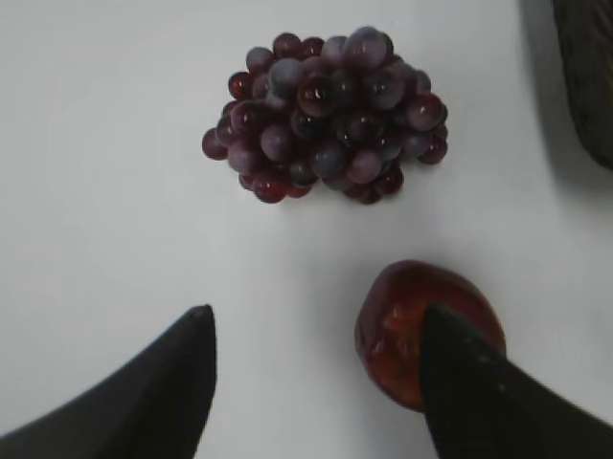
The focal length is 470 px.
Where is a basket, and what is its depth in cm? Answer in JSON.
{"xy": [584, 21], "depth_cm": 22.6}
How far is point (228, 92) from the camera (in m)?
0.290
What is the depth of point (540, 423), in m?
0.070
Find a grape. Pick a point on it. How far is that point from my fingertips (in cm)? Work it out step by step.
Where the fingertips would meet: pixel (318, 342), depth: about 12.0 cm
Grape: pixel (214, 148), depth: about 25.9 cm
Forward = object depth - fingertip depth = 25.9 - 12.0 = 13.9 cm
Right of the fingertips: about -5.5 cm
Down from the fingertips: about -7.0 cm
Total distance = sqrt(forward^2 + right^2 + down^2) = sqrt(13.9^2 + (-5.5)^2 + (-7.0)^2) = 16.5 cm
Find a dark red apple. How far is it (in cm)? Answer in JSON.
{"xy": [388, 327], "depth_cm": 22.2}
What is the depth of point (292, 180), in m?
0.237
